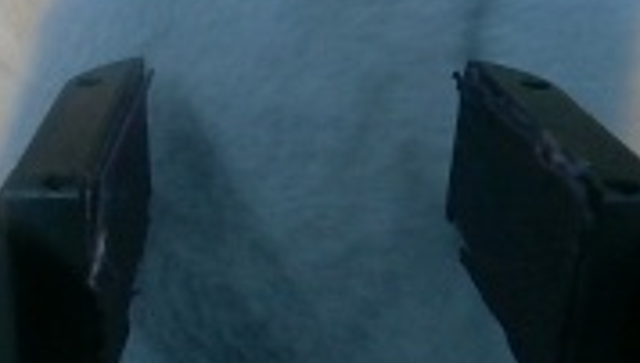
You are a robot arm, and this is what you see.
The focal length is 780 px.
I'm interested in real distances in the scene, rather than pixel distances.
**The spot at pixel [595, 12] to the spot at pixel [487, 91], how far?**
roughly 7.2 cm

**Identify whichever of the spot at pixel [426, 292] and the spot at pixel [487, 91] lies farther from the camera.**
the spot at pixel [426, 292]

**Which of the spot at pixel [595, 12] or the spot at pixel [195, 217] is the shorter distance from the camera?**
the spot at pixel [195, 217]

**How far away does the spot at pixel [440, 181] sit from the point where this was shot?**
roughly 13.3 cm

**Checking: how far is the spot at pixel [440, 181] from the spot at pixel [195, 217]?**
roughly 4.1 cm

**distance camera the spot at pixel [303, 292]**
roughly 11.8 cm

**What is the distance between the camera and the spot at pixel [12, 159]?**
roughly 13.7 cm

